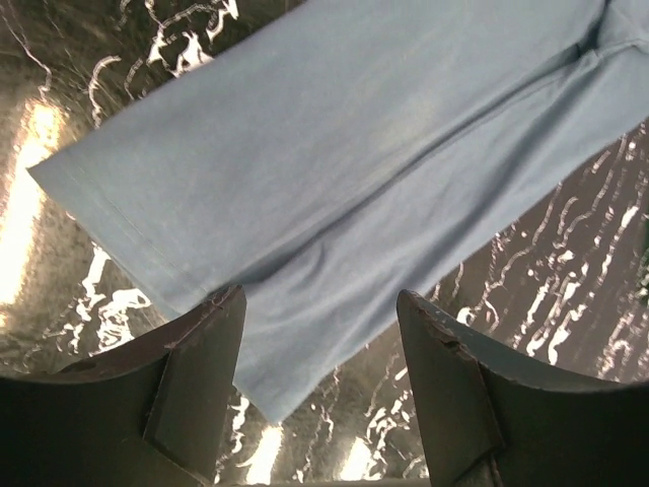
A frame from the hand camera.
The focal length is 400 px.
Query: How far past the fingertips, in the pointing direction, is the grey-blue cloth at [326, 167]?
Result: 5.5 inches forward.
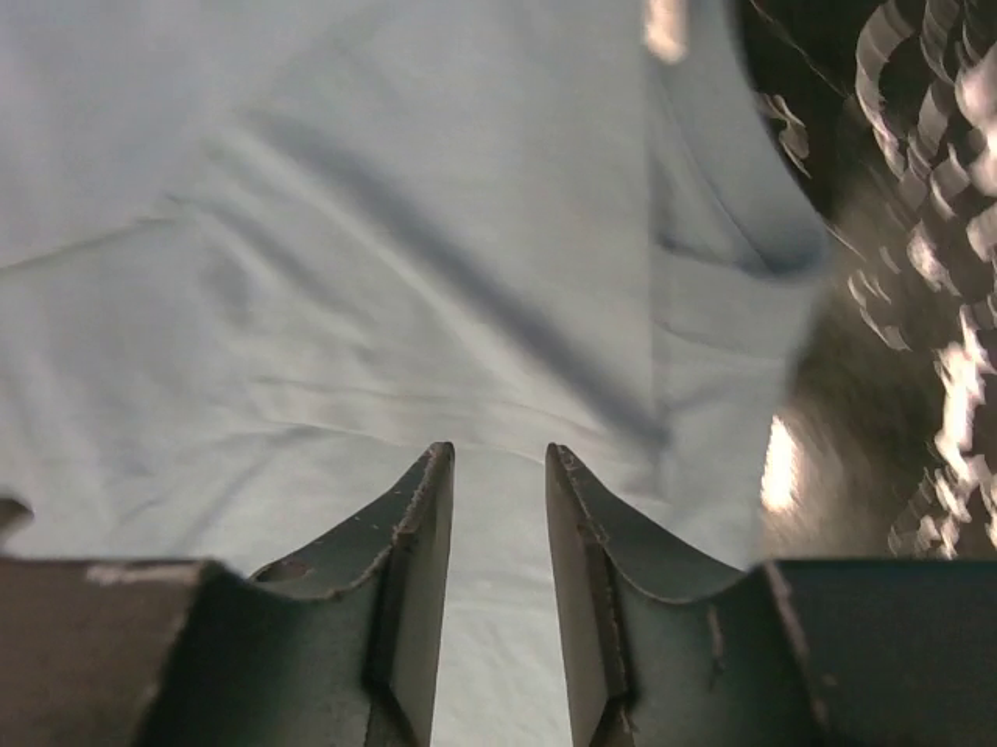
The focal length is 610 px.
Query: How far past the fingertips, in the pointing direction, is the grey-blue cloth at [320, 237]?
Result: 5.1 inches forward.
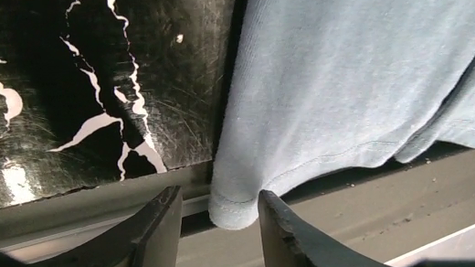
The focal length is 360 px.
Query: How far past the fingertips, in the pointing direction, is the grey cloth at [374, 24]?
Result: 1.6 inches forward.
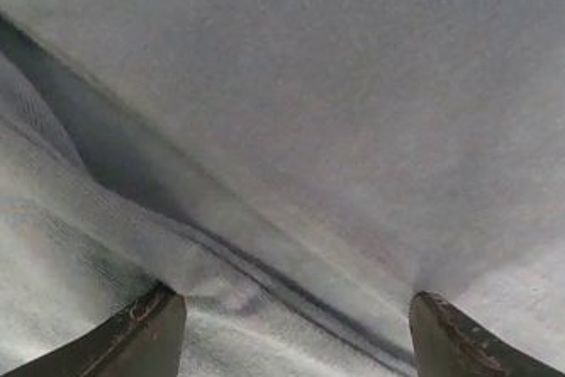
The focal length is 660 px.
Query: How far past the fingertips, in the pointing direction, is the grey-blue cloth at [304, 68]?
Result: 0.8 inches forward.
